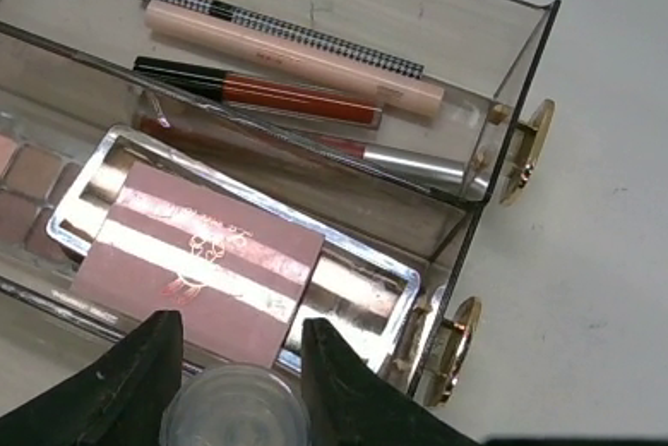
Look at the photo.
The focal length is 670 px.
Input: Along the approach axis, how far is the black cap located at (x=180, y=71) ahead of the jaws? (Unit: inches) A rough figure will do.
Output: 6
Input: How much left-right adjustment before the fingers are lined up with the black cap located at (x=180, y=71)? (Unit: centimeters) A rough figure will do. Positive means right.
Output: -3
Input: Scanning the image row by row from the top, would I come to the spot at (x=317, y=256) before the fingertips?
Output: yes
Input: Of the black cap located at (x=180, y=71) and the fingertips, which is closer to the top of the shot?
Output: the black cap located at (x=180, y=71)
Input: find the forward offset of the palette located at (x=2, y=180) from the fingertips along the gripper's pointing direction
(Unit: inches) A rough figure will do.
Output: 4
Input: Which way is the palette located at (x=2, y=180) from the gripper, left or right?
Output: left
